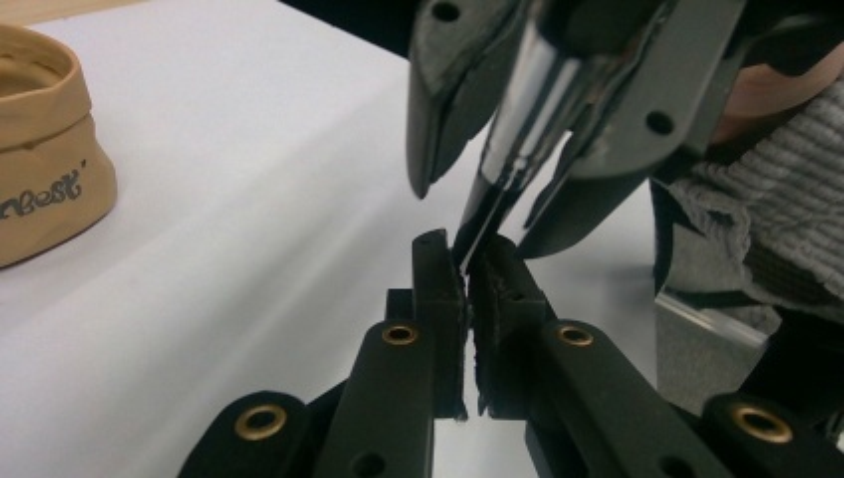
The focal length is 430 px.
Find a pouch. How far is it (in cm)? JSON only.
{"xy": [40, 150], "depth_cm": 17.5}
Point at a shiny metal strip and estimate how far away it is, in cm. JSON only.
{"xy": [498, 190], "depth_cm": 7.8}
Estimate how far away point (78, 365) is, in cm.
17.5
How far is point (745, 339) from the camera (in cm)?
127.8
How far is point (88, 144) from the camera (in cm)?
19.7
